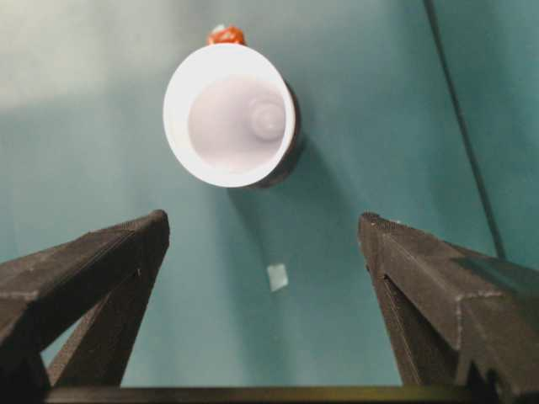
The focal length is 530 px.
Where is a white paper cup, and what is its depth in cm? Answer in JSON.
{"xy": [229, 109], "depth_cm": 34.3}
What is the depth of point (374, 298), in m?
0.367
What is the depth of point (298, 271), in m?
0.373
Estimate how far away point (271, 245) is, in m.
0.377
